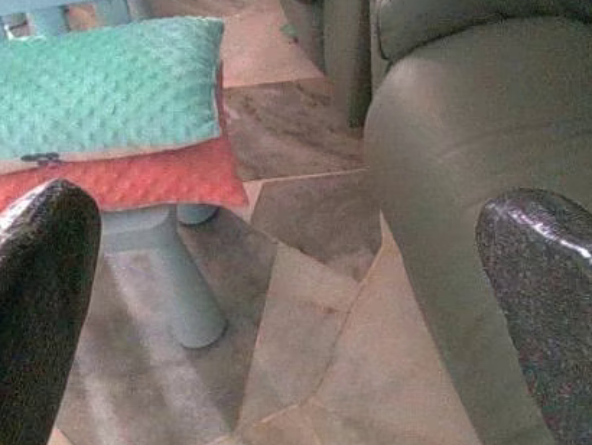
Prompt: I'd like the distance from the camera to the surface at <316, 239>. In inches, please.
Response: Approximately 43.7 in.

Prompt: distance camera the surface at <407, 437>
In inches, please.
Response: Approximately 34.9 in.

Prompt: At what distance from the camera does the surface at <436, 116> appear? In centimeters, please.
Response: Approximately 63.2 cm.

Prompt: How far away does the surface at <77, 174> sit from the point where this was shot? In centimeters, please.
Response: Approximately 71.7 cm.

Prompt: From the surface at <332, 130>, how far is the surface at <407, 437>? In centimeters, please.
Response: Approximately 64.9 cm.

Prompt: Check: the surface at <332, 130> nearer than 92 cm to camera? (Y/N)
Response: N.

